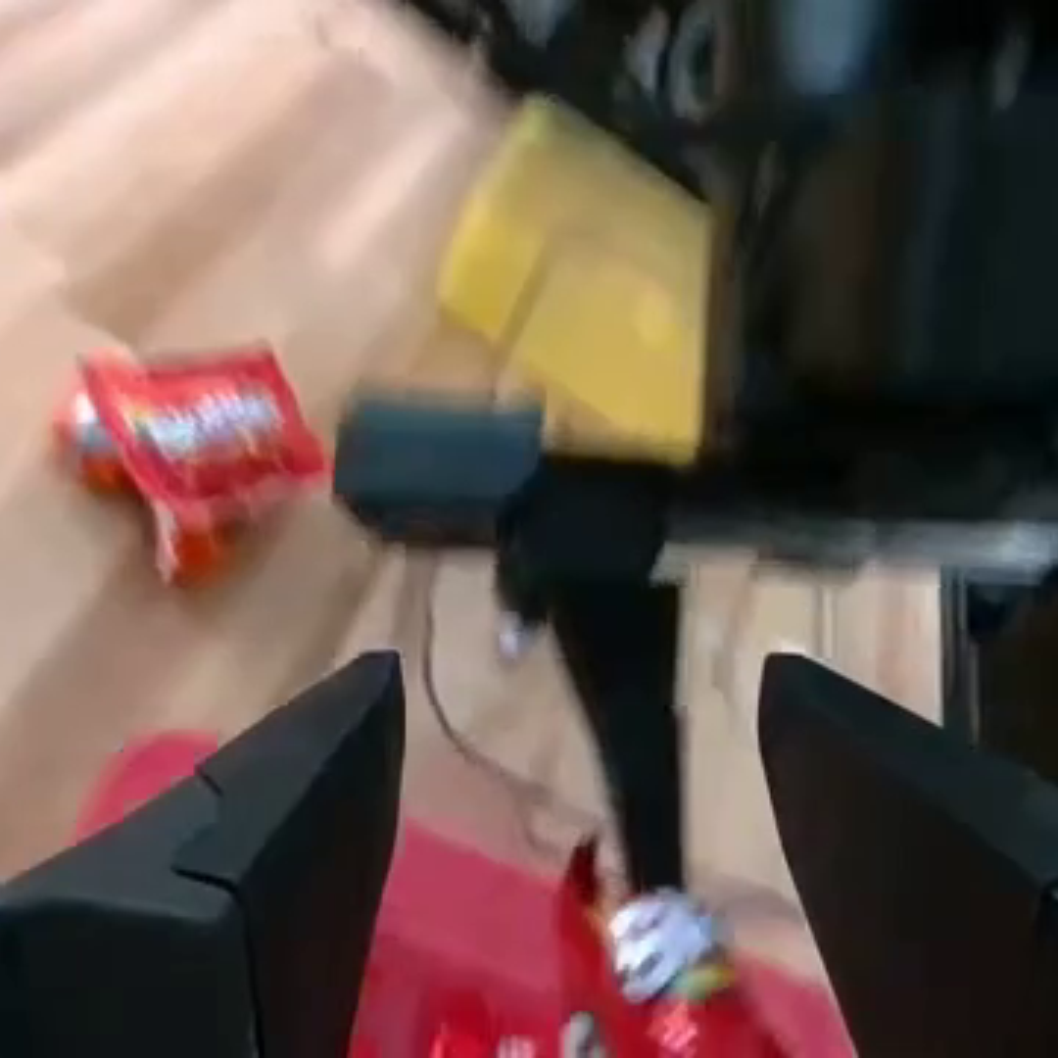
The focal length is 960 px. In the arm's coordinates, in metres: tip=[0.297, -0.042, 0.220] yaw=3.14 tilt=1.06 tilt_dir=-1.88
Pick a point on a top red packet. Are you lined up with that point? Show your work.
Top red packet: at (201, 415)
Going straight down, the gripper lands at: (159, 1026)
Error right in the picture ≈ -0.034 m (as if seen from straight overhead; perspective puts the point's pixel right of the landing spot)
Error up in the picture ≈ 0.195 m
Picture right, in the arm's axes = (cos(yaw), sin(yaw)) = (cos(3.14), sin(3.14)) = (-1.000, 0.002)
Picture up, in the arm's axes = (-sin(yaw), cos(yaw)) = (-0.002, -1.000)
Move = error right × picture right + error up × picture up = -0.034 × (-1.000, 0.002) + 0.195 × (-0.002, -1.000) = (0.034, -0.195) m
Goal = tip + move = (0.297, -0.042) + (0.034, -0.195) = (0.331, -0.237) m
Length of the move = √(0.034² + (-0.195)²) = 0.198 m
Lined up (within 0.02 m)? 0.198 ≥ 0.02, so no
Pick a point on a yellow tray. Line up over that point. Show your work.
Yellow tray: at (574, 268)
Going straight down, the gripper lands at: (159, 1026)
Error right in the picture ≈ 0.112 m
Error up in the picture ≈ 0.332 m
Picture right, in the arm's axes = (cos(yaw), sin(yaw)) = (cos(3.14), sin(3.14)) = (-1.000, 0.002)
Picture up, in the arm's axes = (-sin(yaw), cos(yaw)) = (-0.002, -1.000)
Move = error right × picture right + error up × picture up = 0.112 × (-1.000, 0.002) + 0.332 × (-0.002, -1.000) = (-0.113, -0.332) m
Goal = tip + move = (0.297, -0.042) + (-0.113, -0.332) = (0.184, -0.374) m
Length of the move = √((-0.113)² + (-0.332)²) = 0.351 m
Lined up already (within 0.02 m)? 0.351 ≥ 0.02, so no
